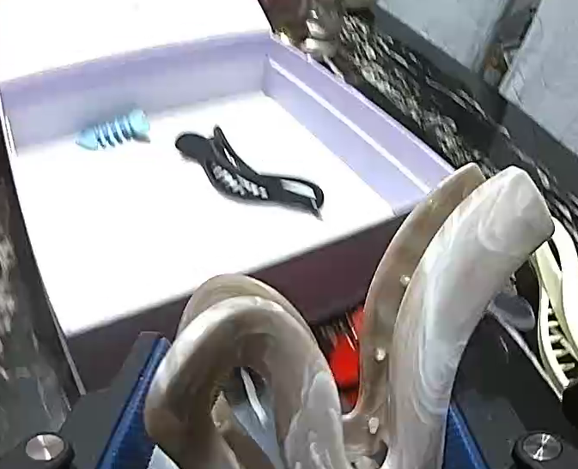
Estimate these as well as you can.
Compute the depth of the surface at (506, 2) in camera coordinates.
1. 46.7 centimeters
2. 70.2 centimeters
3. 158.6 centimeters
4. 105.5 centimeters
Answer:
2
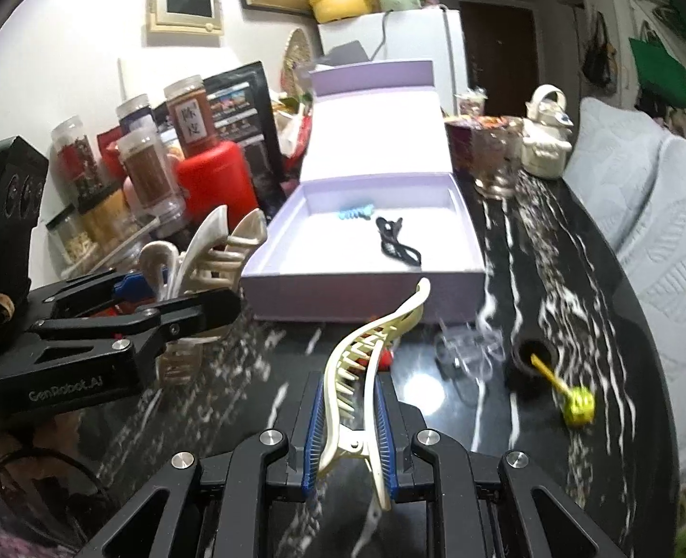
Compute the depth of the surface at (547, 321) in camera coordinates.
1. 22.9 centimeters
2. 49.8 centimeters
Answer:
1
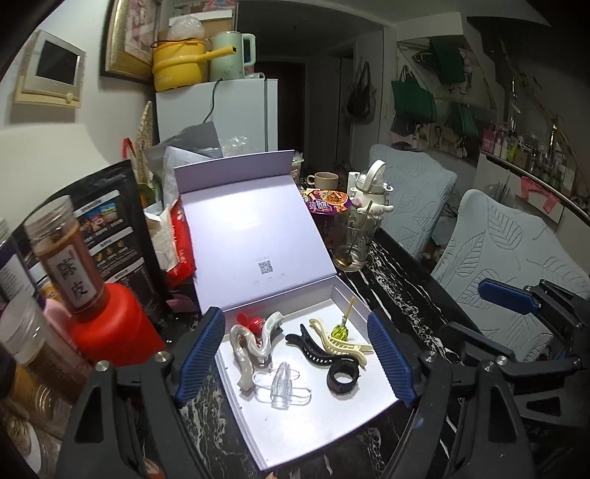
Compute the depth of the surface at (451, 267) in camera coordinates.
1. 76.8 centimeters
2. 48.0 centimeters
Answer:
2
